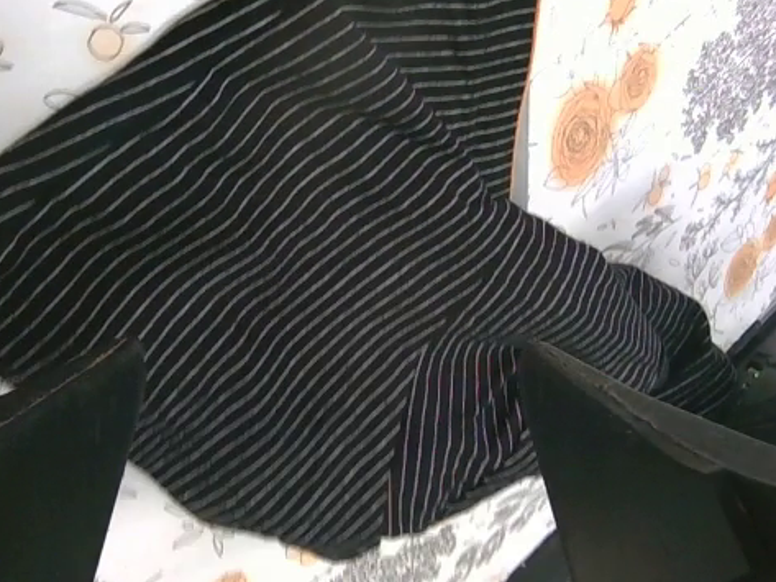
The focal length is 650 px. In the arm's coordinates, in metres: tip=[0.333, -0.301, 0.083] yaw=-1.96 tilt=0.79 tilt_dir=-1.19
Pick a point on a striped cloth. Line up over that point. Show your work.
Striped cloth: at (274, 204)
Going straight down, the gripper lands at: (226, 285)
Error right in the picture: about 0.018 m
Error up in the picture: about 0.022 m
Picture right, in the arm's axes = (cos(yaw), sin(yaw)) = (cos(-1.96), sin(-1.96)) = (-0.379, -0.925)
Picture up, in the arm's axes = (-sin(yaw), cos(yaw)) = (0.925, -0.379)
Move = error right * picture right + error up * picture up = 0.018 * (-0.379, -0.925) + 0.022 * (0.925, -0.379) = (0.014, -0.025) m
Target = tip + move = (0.333, -0.301) + (0.014, -0.025) = (0.347, -0.326) m
Length of the move = sqrt(0.014^2 + (-0.025)^2) = 0.029 m
Already lined up (within 0.02 m)? 0.029 >= 0.02, so no
